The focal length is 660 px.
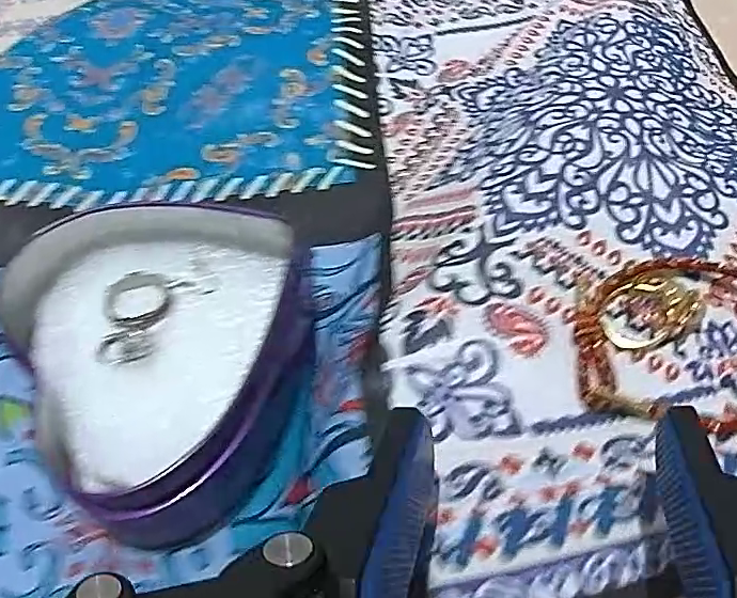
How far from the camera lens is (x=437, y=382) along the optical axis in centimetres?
15.8

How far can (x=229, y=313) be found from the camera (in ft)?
0.614

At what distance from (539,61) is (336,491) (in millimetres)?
203

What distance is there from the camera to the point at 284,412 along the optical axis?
0.182 m

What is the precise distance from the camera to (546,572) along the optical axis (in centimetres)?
11.7

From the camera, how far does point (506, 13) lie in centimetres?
29.4

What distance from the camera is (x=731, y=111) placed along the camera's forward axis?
0.731 feet

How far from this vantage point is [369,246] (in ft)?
0.743

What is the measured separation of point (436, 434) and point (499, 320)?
0.115 feet

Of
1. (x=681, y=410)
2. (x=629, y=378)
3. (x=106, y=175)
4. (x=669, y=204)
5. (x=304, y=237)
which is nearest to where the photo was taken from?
(x=681, y=410)

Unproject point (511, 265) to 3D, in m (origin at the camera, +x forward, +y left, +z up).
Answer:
(0.172, -0.038, 0.009)

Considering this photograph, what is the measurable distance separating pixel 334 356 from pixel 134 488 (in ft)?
0.237

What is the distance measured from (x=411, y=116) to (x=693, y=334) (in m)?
0.153

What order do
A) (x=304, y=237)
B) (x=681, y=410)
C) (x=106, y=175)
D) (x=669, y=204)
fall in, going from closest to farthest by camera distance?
(x=681, y=410)
(x=669, y=204)
(x=304, y=237)
(x=106, y=175)

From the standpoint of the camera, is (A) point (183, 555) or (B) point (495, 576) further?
(A) point (183, 555)

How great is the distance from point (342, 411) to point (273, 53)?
0.622 ft

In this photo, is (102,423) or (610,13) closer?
(102,423)

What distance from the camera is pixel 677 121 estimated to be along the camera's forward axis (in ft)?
0.663

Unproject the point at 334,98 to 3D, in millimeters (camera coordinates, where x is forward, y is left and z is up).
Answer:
(272, 17, 84)

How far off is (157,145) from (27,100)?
7.5 centimetres

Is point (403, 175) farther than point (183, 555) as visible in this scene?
Yes

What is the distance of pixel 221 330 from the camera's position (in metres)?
0.183

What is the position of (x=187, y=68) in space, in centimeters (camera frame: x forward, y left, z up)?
(28.7, 8.9, 10.4)
